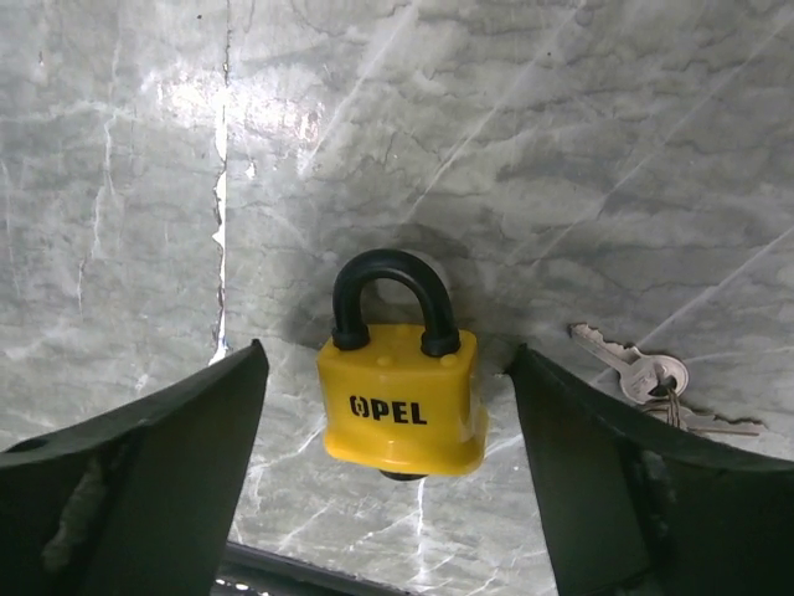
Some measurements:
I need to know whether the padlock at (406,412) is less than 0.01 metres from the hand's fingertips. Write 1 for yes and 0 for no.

0

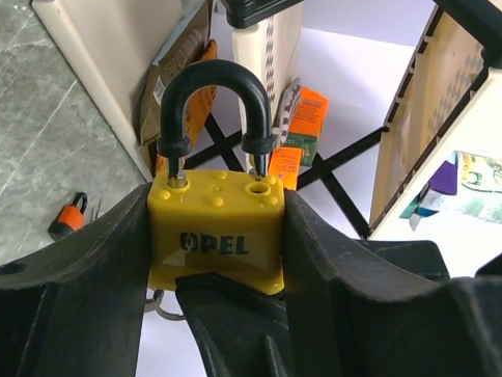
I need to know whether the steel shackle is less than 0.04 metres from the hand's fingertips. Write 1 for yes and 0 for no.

0

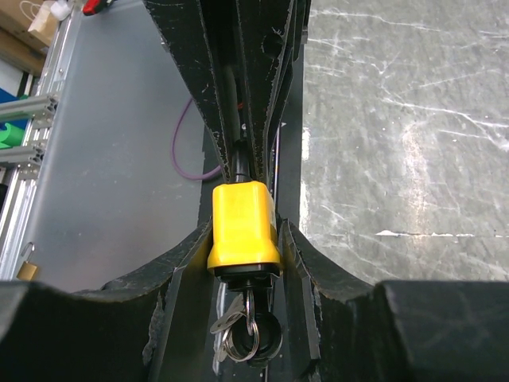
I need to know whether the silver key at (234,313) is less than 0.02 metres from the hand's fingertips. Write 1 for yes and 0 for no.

0

